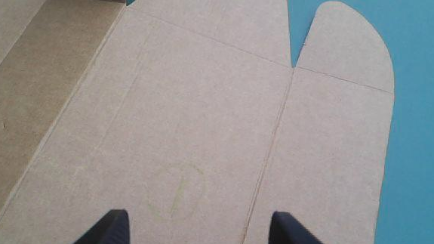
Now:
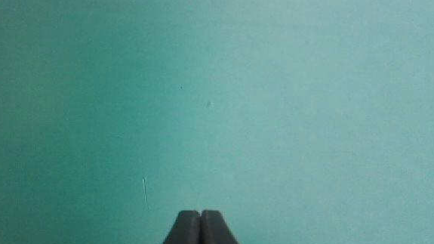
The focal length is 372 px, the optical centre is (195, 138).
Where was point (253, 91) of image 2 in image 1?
out of view
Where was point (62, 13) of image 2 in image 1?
out of view
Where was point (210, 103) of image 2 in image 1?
out of view
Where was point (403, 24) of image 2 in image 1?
out of view
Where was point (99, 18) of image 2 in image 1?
out of view
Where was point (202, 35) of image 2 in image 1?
out of view
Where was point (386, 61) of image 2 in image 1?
out of view
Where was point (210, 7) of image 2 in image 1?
out of view
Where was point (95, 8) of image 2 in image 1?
out of view
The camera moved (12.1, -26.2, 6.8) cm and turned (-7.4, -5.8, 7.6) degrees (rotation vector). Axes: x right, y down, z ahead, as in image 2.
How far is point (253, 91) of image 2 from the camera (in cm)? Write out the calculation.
Match in image 1: out of view, so can't triangulate
Depth ≈ 33.8 cm
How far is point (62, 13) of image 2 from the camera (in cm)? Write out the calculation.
Match in image 1: out of view, so can't triangulate
Depth ≈ 39.2 cm
